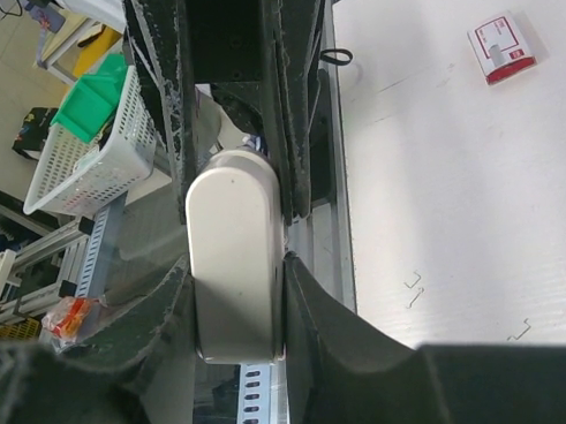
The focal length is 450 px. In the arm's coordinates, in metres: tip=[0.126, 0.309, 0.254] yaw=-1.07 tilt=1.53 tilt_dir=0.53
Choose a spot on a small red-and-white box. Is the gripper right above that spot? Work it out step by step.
Small red-and-white box: at (500, 45)
Spot straight below the gripper: (474, 401)
Gap right in the image ≈ 0.112 m
Gap up in the image ≈ 0.280 m
Image right, in the arm's axes = (cos(yaw), sin(yaw)) = (cos(-1.07), sin(-1.07)) = (0.480, -0.877)
Image up, in the arm's axes = (-sin(yaw), cos(yaw)) = (0.877, 0.480)
Move = gap right × image right + gap up × image up = 0.112 × (0.480, -0.877) + 0.280 × (0.877, 0.480) = (0.299, 0.036) m
New position = tip + move = (0.126, 0.309) + (0.299, 0.036) = (0.425, 0.345) m
Length of the move = √(0.299² + 0.036²) = 0.301 m
Lined up (within 0.02 m)? 0.301 ≥ 0.02, so no
